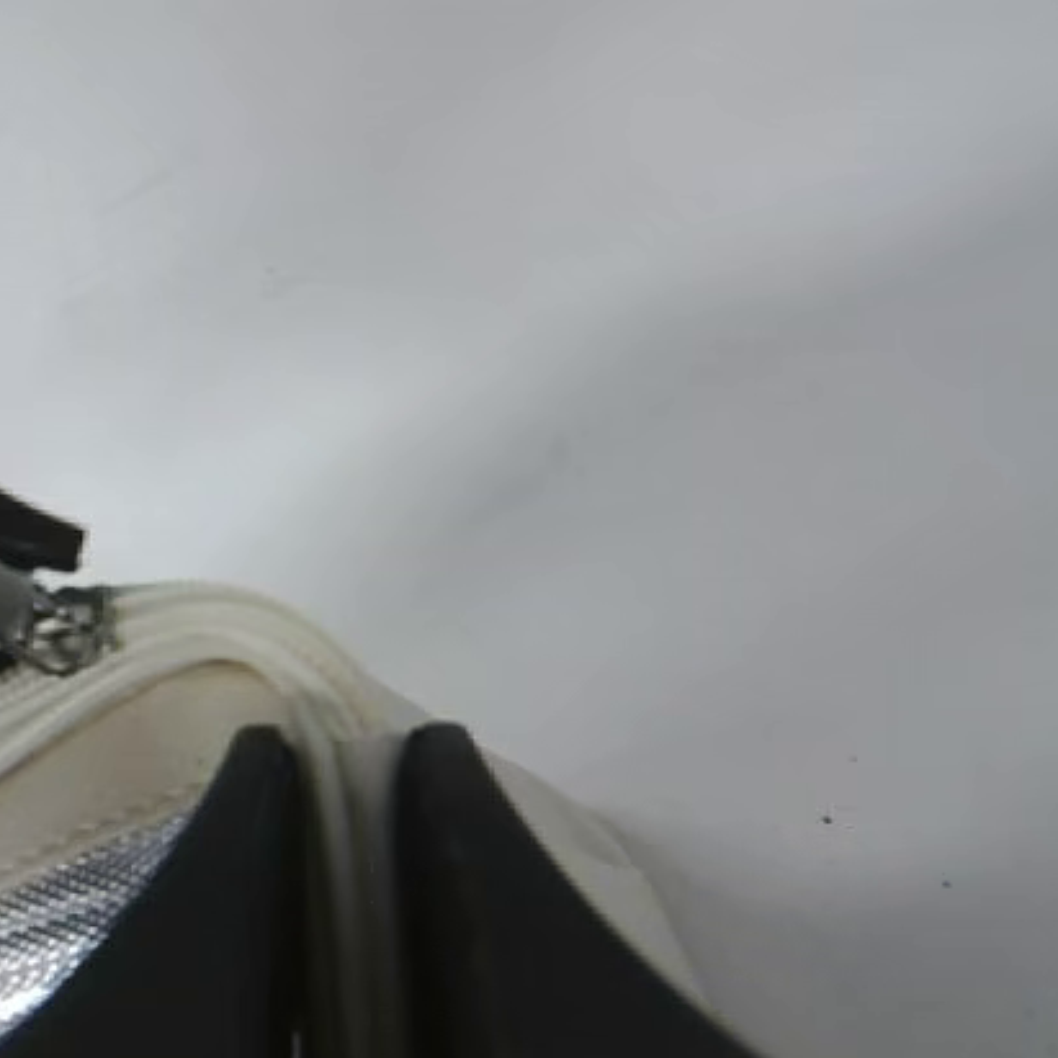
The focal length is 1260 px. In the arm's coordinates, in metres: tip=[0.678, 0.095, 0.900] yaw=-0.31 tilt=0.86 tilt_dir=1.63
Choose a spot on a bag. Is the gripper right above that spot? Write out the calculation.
Bag: pixel (142, 928)
Spot straight below the gripper: (606, 930)
Error right in the picture ~ 0.000 m
Error up in the picture ~ -0.012 m
Picture right, in the arm's axes = (cos(yaw), sin(yaw)) = (cos(-0.31), sin(-0.31)) = (0.952, -0.305)
Picture up, in the arm's axes = (-sin(yaw), cos(yaw)) = (0.305, 0.952)
Move = error right * picture right + error up * picture up = 0.000 * (0.952, -0.305) + (-0.012) * (0.305, 0.952) = (-0.004, -0.011) m
Target = tip + move = (0.678, 0.095) + (-0.004, -0.011) = (0.674, 0.084) m
Distance to move = sqrt((-0.004)**2 + (-0.011)**2) = 0.012 m
Lined up (within 0.02 m)? 0.012 < 0.02, so yes
